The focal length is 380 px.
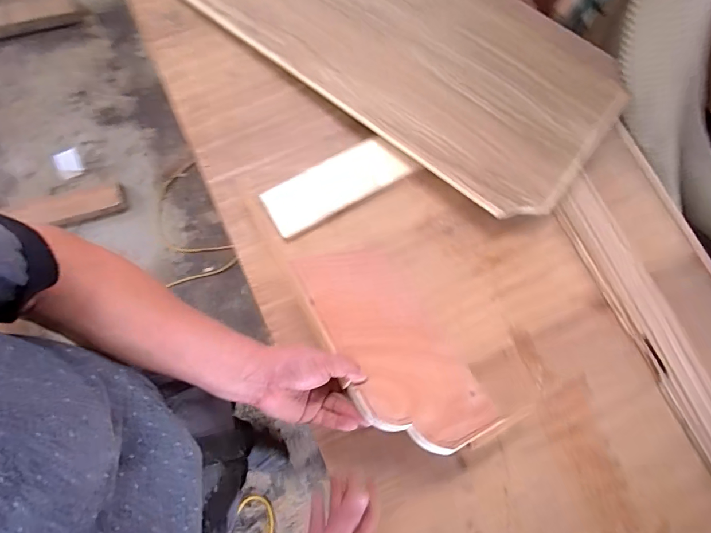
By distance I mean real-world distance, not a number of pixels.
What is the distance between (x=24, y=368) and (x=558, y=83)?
837 mm

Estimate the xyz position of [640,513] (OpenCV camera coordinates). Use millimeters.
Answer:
(434, 377, 585)

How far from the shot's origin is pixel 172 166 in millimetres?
1468

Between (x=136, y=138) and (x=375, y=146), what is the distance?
1.20 meters

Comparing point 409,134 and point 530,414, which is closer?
point 530,414

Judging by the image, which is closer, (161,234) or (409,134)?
(409,134)

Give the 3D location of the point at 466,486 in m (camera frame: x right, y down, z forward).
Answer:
(0.172, 0.342, 0.596)

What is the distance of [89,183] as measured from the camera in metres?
1.39

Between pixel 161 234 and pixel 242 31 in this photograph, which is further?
pixel 161 234

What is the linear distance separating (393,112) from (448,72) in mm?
134

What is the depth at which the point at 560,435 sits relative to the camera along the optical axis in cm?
61.0

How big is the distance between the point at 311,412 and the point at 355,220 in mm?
338

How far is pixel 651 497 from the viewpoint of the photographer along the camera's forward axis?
0.59m

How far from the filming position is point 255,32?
0.71 metres

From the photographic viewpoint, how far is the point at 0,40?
1460mm

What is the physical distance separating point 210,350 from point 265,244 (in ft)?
0.95

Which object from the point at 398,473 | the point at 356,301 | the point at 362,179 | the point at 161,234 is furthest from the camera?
the point at 161,234

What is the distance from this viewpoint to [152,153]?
4.817 ft

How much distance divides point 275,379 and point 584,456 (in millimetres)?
519

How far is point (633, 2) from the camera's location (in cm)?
65.3

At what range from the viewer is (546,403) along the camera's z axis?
2.042ft

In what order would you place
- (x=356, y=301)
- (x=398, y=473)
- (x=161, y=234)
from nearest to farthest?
(x=356, y=301) → (x=398, y=473) → (x=161, y=234)

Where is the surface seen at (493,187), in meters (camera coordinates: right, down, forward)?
(0.235, -0.134, 0.655)
